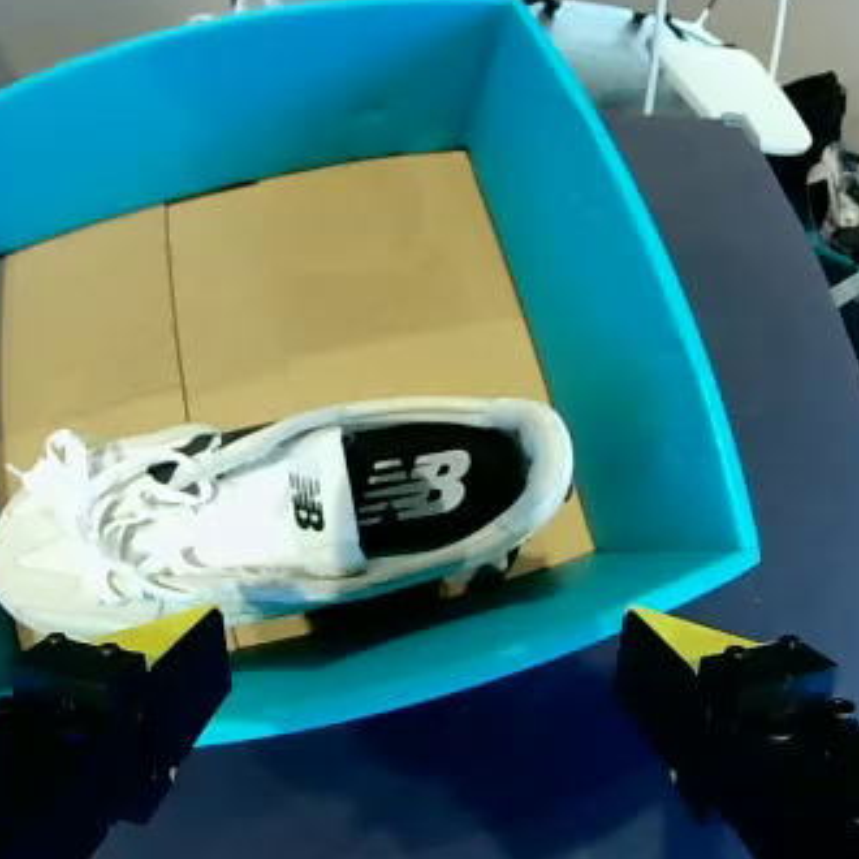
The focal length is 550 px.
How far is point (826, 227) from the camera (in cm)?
120.0
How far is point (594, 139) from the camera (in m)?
0.21
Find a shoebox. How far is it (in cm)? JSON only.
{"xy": [495, 259], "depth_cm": 34.0}
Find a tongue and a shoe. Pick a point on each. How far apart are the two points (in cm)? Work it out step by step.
Tongue: at (279, 516), depth ≈ 19.0 cm
Shoe: at (344, 503), depth ≈ 18.7 cm
Gap in the image plane ≈ 2.5 cm
Depth gap = 19.0 - 18.7 = 0.3 cm
Total distance = √(gap in the image plane² + depth gap²) = √(2.5² + 0.3²) = 2.5 cm
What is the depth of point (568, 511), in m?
0.31
